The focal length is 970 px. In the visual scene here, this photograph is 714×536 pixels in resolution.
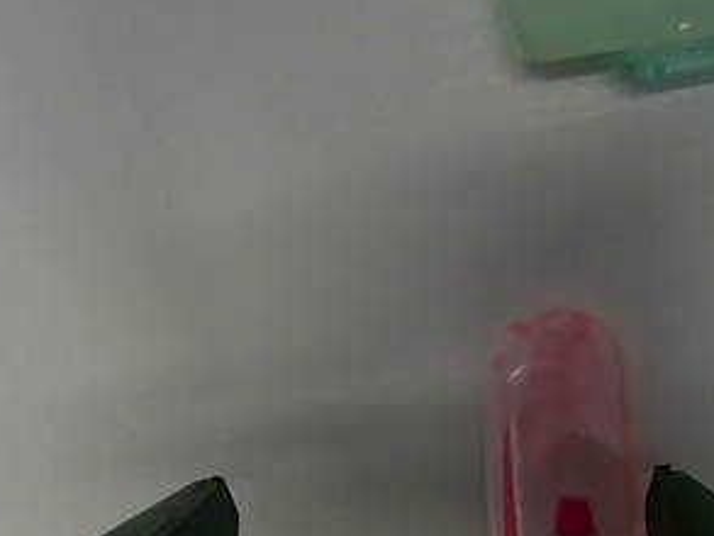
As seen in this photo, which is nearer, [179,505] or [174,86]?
[179,505]

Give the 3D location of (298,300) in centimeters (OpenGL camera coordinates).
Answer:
(-0.9, -0.6, -15.8)

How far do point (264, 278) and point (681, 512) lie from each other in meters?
0.075

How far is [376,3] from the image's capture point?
0.471 ft

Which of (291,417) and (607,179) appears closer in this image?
(607,179)

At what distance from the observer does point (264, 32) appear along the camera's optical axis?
149mm

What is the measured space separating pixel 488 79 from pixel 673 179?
31 millimetres

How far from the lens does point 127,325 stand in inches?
6.54

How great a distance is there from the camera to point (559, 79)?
14.0 centimetres

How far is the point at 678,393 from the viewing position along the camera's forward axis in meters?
0.146

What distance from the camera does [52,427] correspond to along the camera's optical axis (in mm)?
175

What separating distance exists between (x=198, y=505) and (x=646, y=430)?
70 millimetres

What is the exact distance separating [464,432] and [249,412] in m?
0.037

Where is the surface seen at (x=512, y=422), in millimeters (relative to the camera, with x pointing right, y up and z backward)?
(24, -24, -147)

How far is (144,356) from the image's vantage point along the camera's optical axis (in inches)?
6.57

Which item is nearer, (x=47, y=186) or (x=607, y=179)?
(x=607, y=179)

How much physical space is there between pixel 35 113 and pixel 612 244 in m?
0.092

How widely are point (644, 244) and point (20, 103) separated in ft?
0.326

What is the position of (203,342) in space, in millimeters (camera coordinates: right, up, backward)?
(-25, -13, -164)

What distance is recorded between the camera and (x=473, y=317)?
0.151m

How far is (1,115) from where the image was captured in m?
0.162
